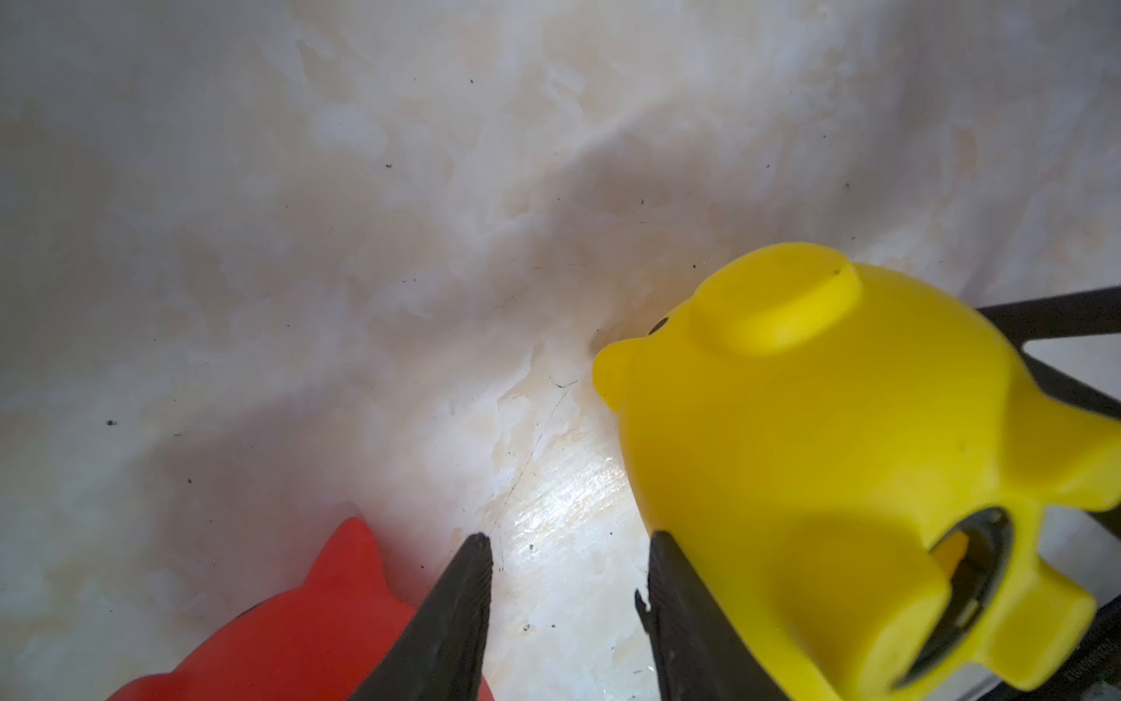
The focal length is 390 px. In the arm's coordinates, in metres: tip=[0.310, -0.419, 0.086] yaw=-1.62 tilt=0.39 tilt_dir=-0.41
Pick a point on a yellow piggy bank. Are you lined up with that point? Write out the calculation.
Yellow piggy bank: at (850, 448)
Going straight down, the gripper lands at: (538, 445)
Error right in the image ≈ 0.048 m
Error up in the image ≈ 0.033 m
Image right, in the arm's axes = (cos(yaw), sin(yaw)) = (cos(-1.62), sin(-1.62)) = (-0.049, -0.999)
Image up, in the arm's axes = (-sin(yaw), cos(yaw)) = (0.999, -0.049)
Move = error right × image right + error up × image up = 0.048 × (-0.049, -0.999) + 0.033 × (0.999, -0.049) = (0.031, -0.050) m
Goal = tip + move = (0.310, -0.419) + (0.031, -0.050) = (0.341, -0.469) m
Distance to move = √(0.031² + (-0.050)²) = 0.059 m
Lined up (within 0.02 m)? 0.059 ≥ 0.02, so no
